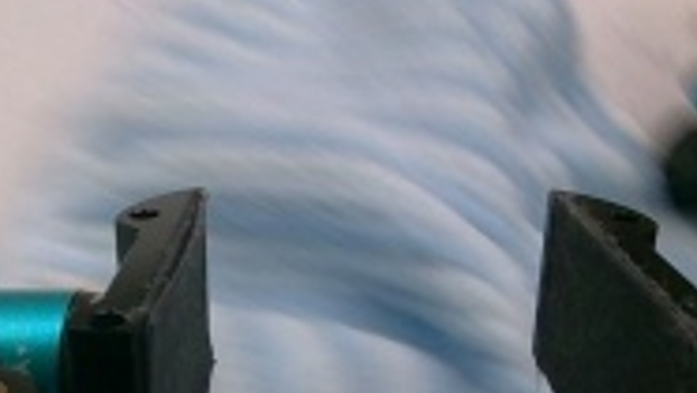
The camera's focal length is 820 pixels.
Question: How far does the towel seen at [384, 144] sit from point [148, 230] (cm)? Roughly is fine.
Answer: 13 centimetres

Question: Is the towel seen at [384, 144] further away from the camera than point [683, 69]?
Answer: no

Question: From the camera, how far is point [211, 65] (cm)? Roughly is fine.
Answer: 22 centimetres

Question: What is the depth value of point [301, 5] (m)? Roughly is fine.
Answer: 0.25 metres

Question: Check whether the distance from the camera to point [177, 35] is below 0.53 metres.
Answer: yes

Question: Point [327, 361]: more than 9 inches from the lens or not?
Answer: no

